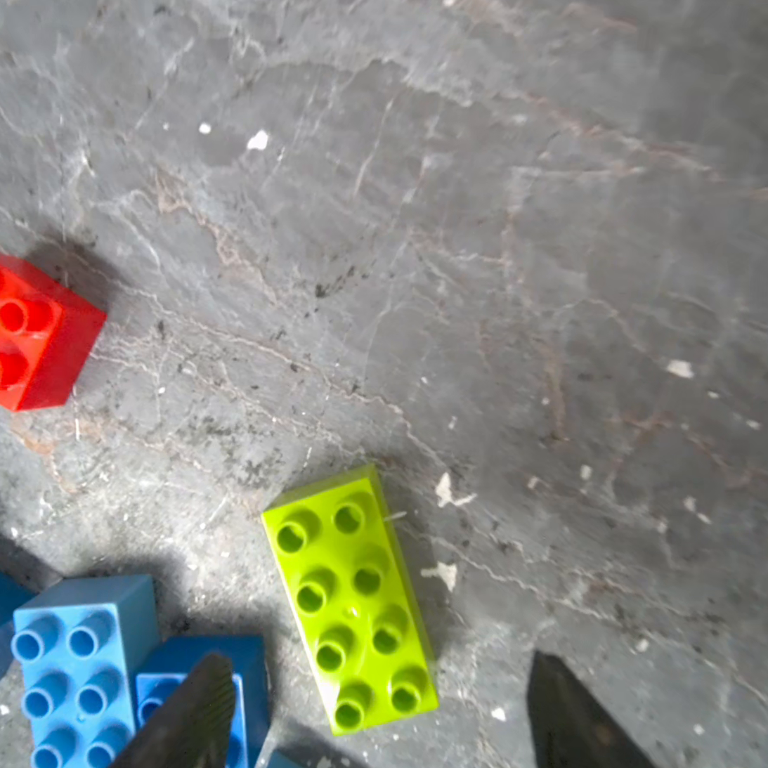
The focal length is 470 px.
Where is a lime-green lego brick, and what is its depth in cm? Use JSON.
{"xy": [334, 540], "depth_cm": 12.9}
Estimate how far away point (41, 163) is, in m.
0.143
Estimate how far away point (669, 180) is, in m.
0.132
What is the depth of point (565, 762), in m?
0.078
